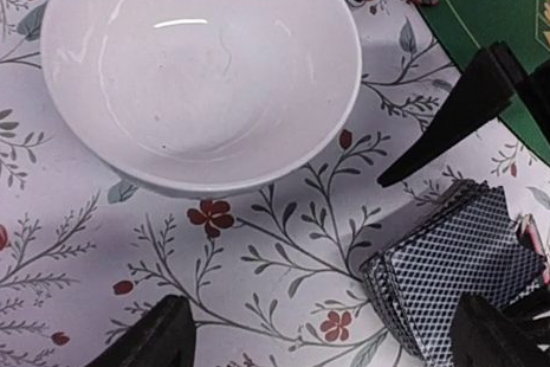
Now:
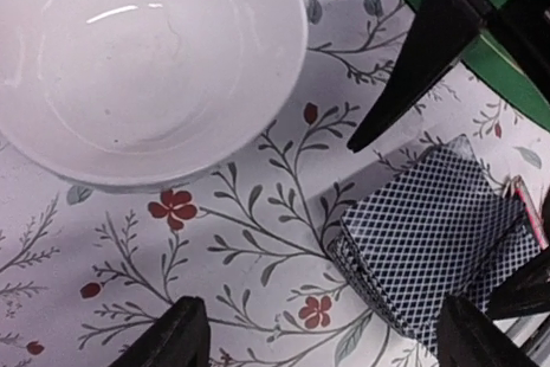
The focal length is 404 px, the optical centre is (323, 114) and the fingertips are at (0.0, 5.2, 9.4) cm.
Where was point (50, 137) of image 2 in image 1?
[103, 131]
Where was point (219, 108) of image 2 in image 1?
[267, 130]
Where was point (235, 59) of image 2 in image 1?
[287, 85]
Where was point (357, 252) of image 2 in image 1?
[391, 279]
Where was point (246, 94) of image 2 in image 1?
[295, 121]
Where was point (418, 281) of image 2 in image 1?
[444, 309]
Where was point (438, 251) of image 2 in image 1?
[463, 287]
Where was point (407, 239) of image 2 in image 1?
[439, 274]
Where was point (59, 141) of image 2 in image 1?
[112, 136]
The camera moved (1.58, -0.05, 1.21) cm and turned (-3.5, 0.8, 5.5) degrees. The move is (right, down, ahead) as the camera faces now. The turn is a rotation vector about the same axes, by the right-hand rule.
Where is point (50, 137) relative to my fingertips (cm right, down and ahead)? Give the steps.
In image 1: (103, 131)
Lens distortion: too large to triangulate
Depth by eye ≈ 10.1 cm
Right of the camera ≈ -8.1 cm
Down from the camera ≈ 0.7 cm
Offset = (right, down, depth) - fingertips = (-8.1, 0.7, 10.1) - (0.0, 5.2, 9.4) = (-8.1, -4.5, 0.7) cm
Is that point where the fingertips would close? no
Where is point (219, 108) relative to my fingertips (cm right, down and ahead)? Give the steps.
In image 1: (267, 130)
Lens distortion: small
Corrected for the turn = (267, 130) rotated by (3.5, -0.8, -5.5) degrees = (262, 111)
Shift in x = 262 - 219 = 43 px
Pixels from centre = 262 - 323 = -61 px
Depth = (focal length · move right - pixels from centre · move ahead) / shift = (404 · 1.58 - (-61) · 1.21) / 43 = (638.32 - (-73.81)) / 43 = 712.13 / 43 = 16.6 cm
Right of the camera = (x - centre x) · depth / focal length = (219 - 323) · 16.6 / 404 = -4.3 cm
Down from the camera = (y - centre y) · depth / focal length = (108 - 114) · 16.6 / 404 = -0.2 cm
Offset = (right, down, depth) - fingertips = (-4.3, -0.2, 16.6) - (0.0, 5.2, 9.4) = (-4.3, -5.4, 7.2) cm
Is that point where the fingertips would close? no
